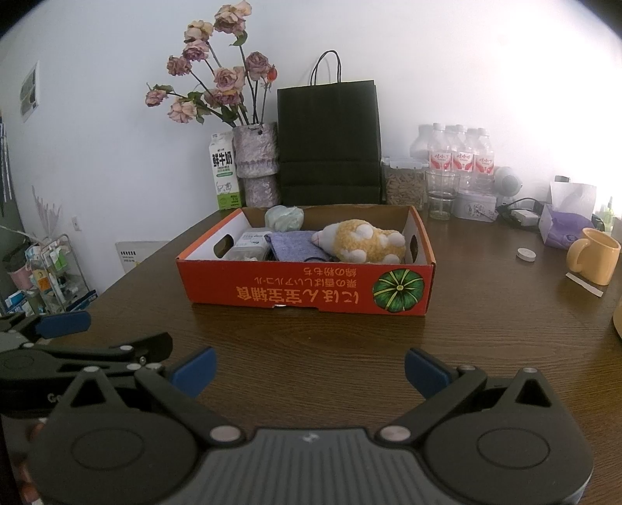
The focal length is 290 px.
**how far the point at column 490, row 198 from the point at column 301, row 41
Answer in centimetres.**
65.8

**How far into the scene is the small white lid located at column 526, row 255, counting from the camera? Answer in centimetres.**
42.9

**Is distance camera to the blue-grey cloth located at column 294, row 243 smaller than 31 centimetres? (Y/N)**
N

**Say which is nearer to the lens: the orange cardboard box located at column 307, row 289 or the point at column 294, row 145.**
orange cardboard box located at column 307, row 289

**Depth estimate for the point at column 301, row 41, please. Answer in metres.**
0.604

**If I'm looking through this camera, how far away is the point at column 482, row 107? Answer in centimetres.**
56.9

